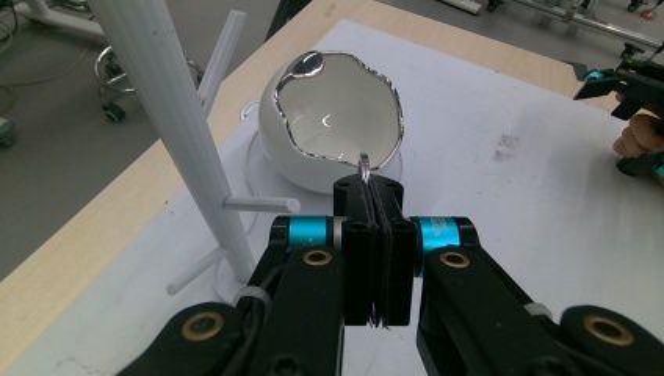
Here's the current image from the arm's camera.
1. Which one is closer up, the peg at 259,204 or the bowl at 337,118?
the peg
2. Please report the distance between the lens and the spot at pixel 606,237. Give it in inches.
13.8in
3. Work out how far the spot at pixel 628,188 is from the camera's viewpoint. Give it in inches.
15.4in
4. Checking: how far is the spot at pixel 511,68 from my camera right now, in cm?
52.9cm
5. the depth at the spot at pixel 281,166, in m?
0.287m
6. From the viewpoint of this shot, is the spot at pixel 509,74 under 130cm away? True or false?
true
